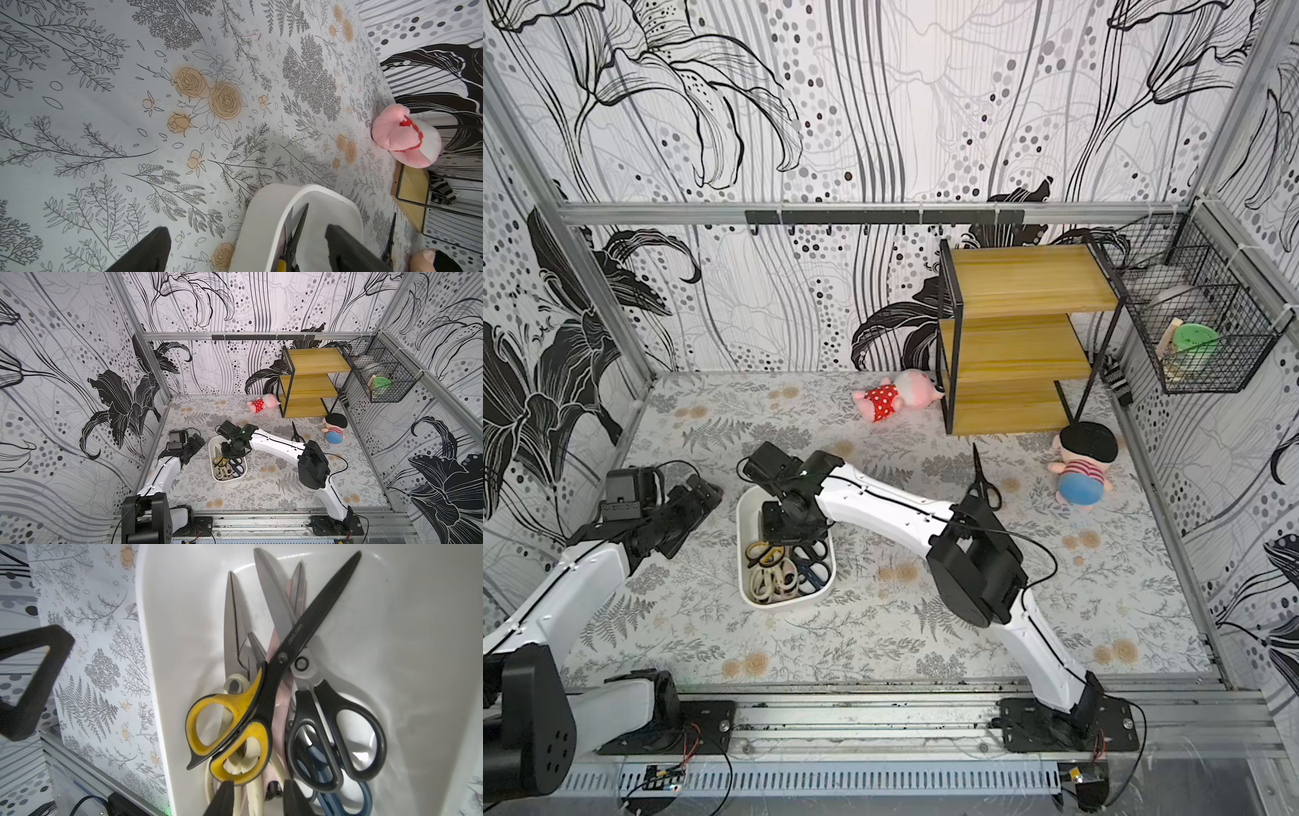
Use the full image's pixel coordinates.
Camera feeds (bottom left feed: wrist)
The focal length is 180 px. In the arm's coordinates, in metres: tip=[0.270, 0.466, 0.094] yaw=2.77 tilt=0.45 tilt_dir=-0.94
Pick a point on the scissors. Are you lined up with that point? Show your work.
Scissors: at (281, 658)
Going straight down, the gripper lands at: (284, 741)
Gap right in the image ≈ -0.003 m
Gap up in the image ≈ 0.059 m
Image right, in the arm's axes = (cos(yaw), sin(yaw)) = (cos(2.77), sin(2.77)) = (-0.932, 0.363)
Image up, in the arm's axes = (-sin(yaw), cos(yaw)) = (-0.363, -0.932)
Move = gap right × image right + gap up × image up = -0.003 × (-0.932, 0.363) + 0.059 × (-0.363, -0.932) = (-0.019, -0.056) m
New position = tip + move = (0.270, 0.466) + (-0.019, -0.056) = (0.251, 0.410) m
Length of the move = √((-0.019)² + (-0.056)²) = 0.059 m
Lined up (within 0.02 m)? 0.059 ≥ 0.02, so no
